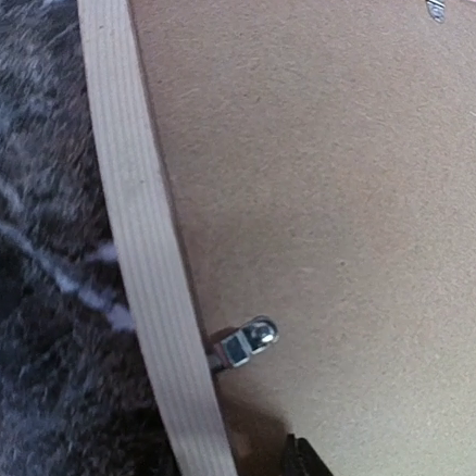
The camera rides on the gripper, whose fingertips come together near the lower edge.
> How distant is the metal clip at column 251, row 339 from the gripper fingertips in cm? A rough figure will do.
approx. 3 centimeters
